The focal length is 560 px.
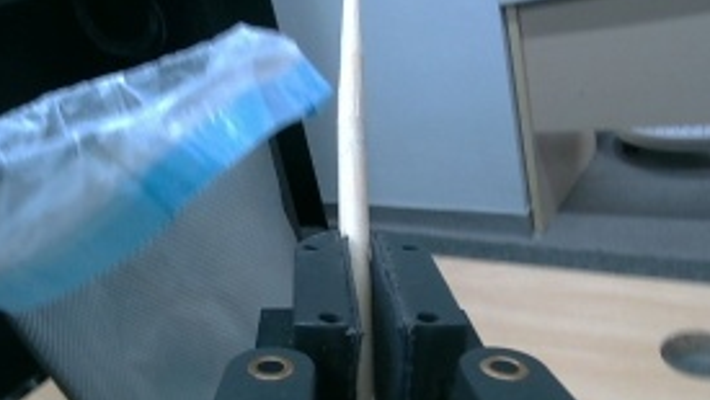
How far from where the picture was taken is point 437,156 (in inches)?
70.62

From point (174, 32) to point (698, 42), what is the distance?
4.268 feet

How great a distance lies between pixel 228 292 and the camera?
1.061 ft

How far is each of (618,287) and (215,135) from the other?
0.384 metres

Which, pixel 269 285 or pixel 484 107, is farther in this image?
pixel 484 107

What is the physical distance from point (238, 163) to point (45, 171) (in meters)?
0.107

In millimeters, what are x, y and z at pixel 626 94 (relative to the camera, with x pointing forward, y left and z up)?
(1435, -652, 253)

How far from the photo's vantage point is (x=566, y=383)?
407mm

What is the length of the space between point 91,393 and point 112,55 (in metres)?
1.331

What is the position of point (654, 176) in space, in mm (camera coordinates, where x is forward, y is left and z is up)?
(1867, -944, 69)

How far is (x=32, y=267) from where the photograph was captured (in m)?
0.255

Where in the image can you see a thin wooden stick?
[352,99]

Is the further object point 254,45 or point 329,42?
point 329,42

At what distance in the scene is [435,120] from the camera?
1733mm

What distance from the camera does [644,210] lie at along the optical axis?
5.604 ft

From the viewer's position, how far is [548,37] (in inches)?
57.76

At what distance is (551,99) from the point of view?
1533 mm

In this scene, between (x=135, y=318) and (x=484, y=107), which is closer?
(x=135, y=318)
